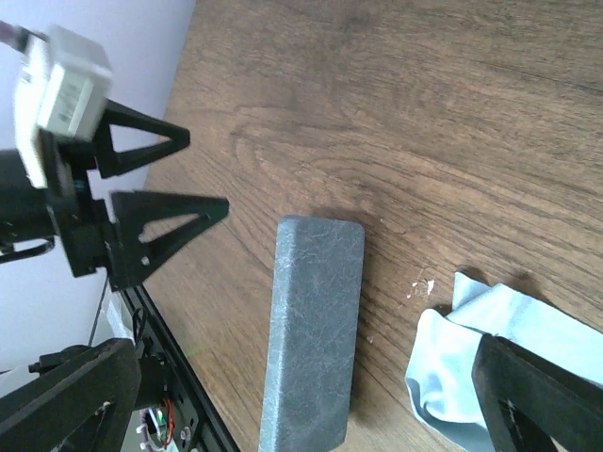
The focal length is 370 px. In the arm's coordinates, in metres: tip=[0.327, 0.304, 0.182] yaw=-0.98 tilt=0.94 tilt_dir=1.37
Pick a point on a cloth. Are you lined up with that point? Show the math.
Cloth: at (499, 311)
Going straight down, the gripper lands at: (501, 322)
Error right in the image: about 0.000 m
Error up in the image: about 0.006 m
Image right, in the arm's axes = (cos(yaw), sin(yaw)) = (cos(-0.98), sin(-0.98)) = (0.557, -0.830)
Image up, in the arm's axes = (-sin(yaw), cos(yaw)) = (0.830, 0.557)
Move = error right * image right + error up * image up = 0.000 * (0.557, -0.830) + 0.006 * (0.830, 0.557) = (0.005, 0.003) m
Goal = tip + move = (0.327, 0.304) + (0.005, 0.003) = (0.332, 0.307) m
Length of the move = sqrt(0.005^2 + 0.003^2) = 0.006 m
Lined up (within 0.02 m)? 0.006 < 0.02, so yes
